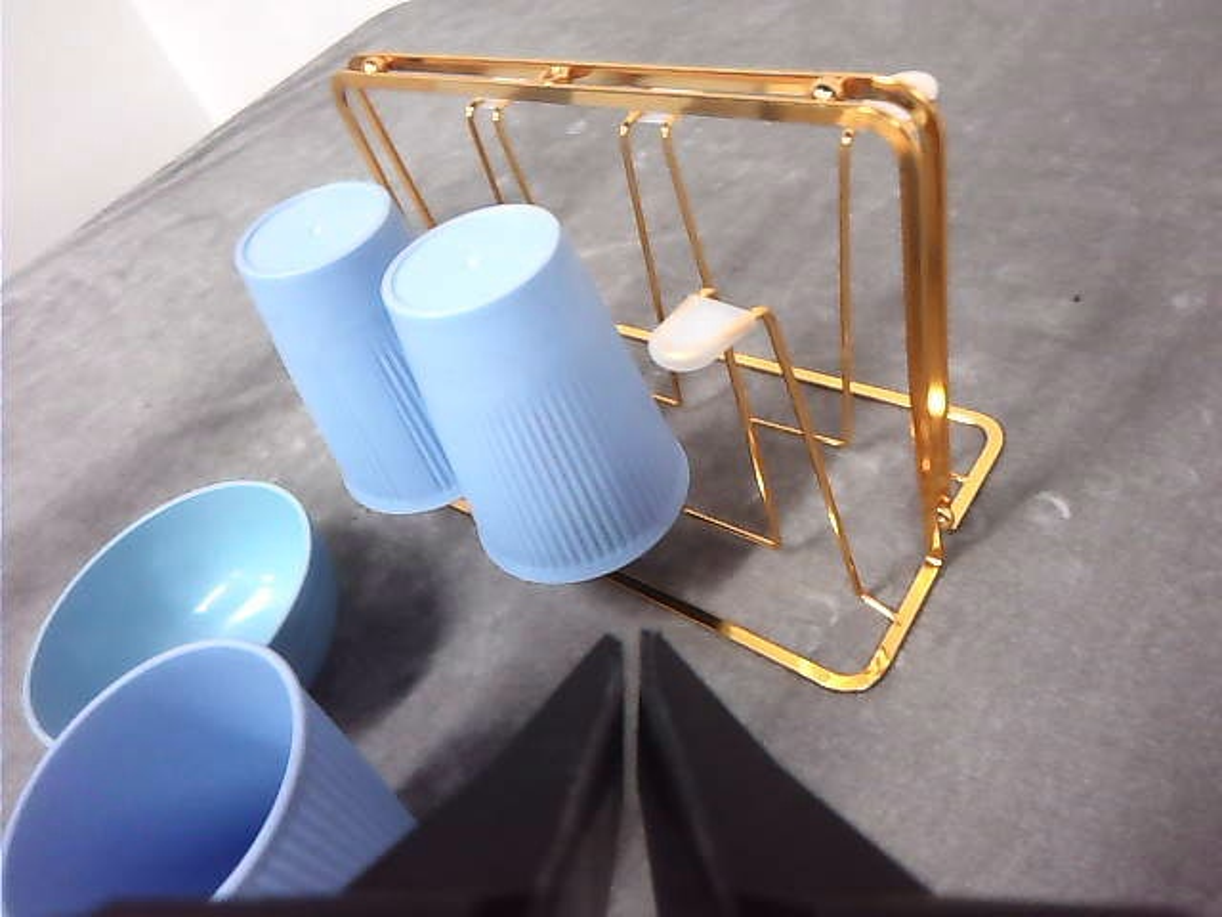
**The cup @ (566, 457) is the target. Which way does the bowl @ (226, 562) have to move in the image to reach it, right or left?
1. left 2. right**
2. right

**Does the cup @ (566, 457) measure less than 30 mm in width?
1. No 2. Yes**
1. No

